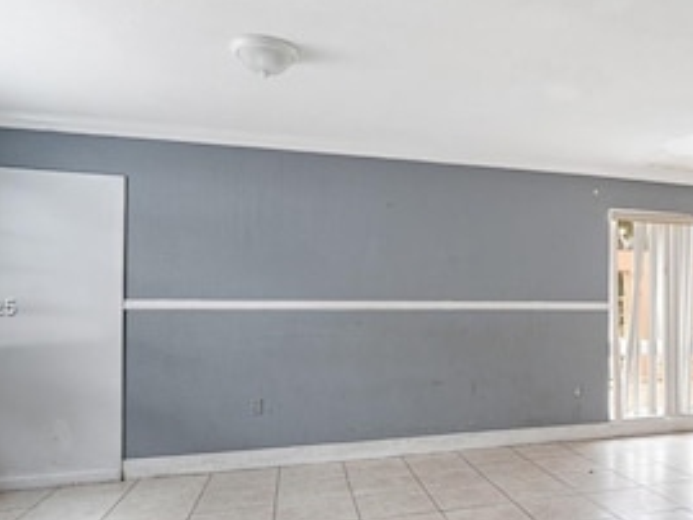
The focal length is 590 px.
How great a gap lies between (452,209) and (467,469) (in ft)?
7.42

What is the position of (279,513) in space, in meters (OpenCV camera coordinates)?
(-0.36, 1.60, 3.81)

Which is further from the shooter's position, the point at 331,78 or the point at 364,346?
the point at 364,346

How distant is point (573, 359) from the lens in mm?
5258

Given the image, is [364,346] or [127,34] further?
[364,346]

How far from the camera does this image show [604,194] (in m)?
5.44

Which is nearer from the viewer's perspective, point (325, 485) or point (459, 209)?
point (325, 485)

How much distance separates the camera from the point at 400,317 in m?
5.15

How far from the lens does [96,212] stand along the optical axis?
5039 mm

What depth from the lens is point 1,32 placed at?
3640 mm

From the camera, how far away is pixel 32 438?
483cm

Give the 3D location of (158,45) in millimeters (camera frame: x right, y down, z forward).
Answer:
(-877, -1093, 3581)

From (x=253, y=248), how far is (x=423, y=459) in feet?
7.26

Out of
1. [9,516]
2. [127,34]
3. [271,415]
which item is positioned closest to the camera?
[127,34]

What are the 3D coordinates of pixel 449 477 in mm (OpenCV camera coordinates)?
(803, 1653, 4281)

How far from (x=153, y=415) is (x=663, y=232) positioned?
485cm

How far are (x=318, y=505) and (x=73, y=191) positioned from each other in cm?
289

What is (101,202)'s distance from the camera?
5049mm

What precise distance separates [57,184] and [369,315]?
239 centimetres

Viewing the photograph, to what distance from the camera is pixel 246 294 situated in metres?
5.08

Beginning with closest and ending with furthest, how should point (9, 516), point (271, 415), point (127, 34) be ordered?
point (127, 34) → point (9, 516) → point (271, 415)

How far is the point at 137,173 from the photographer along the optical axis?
5.11 m

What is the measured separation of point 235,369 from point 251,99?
205 cm
